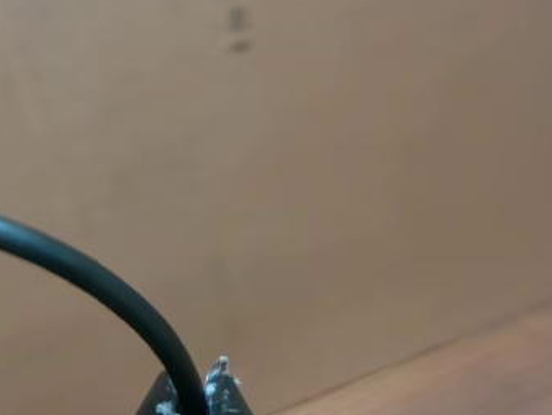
Q1. camera distance: the spot at column 531, row 279 less than the spot at column 162, row 246? Answer in JSON.
A1. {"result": false}

Q2. What's the camera depth reading for the brown wall seen at column 416, row 112? [centimetres] Answer in JSON.
A2. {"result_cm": 59.0}

Q3. The spot at column 536, row 95 and the brown wall seen at column 416, row 112: distance? [centimetres] Answer in JSON.
A3. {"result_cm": 16.4}

Q4. Which would the camera see as farther away: the spot at column 536, row 95 or the spot at column 302, row 91? Answer in JSON.
A4. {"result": "spot at column 536, row 95"}

